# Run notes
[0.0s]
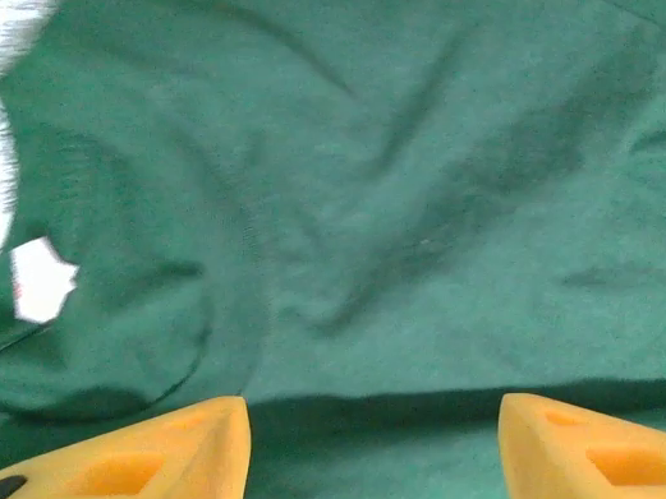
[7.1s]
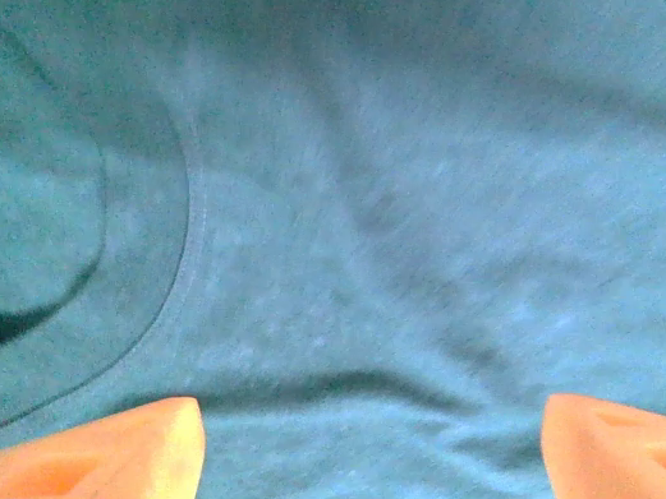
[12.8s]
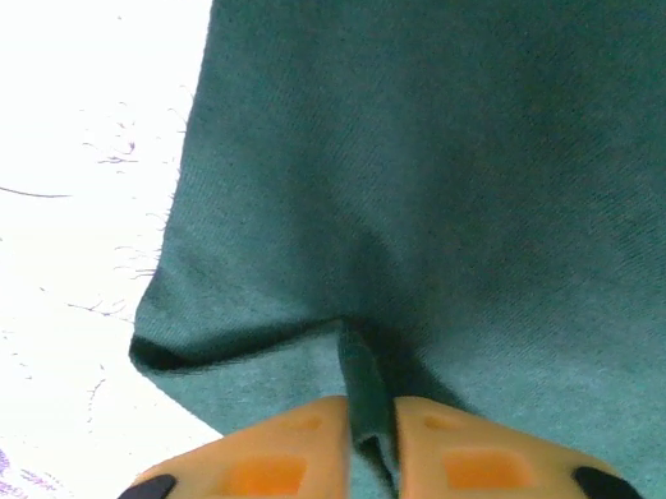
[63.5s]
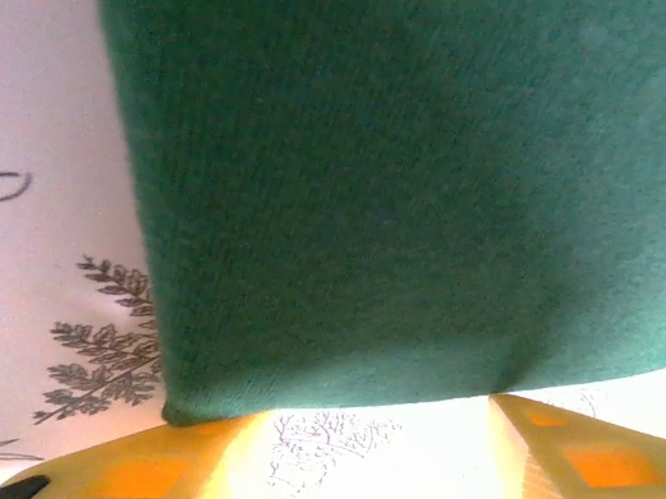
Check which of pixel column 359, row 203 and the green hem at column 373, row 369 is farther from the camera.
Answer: The green hem at column 373, row 369
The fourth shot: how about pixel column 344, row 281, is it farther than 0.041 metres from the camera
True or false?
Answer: True
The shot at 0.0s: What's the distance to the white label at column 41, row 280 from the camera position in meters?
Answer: 0.213 metres
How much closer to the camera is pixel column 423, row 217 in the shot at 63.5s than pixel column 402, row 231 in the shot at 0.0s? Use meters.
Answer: 0.145 metres
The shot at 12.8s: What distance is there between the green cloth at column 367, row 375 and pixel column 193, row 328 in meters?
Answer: 0.041 metres
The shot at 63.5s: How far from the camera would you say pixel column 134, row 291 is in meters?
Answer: 0.067 metres
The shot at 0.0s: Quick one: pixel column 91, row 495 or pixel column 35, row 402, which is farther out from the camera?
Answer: Pixel column 35, row 402
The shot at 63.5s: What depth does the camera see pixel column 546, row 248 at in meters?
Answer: 0.076 metres
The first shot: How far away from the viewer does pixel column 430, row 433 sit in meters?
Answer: 0.230 metres
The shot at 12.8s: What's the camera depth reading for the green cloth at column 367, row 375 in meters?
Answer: 0.095 metres
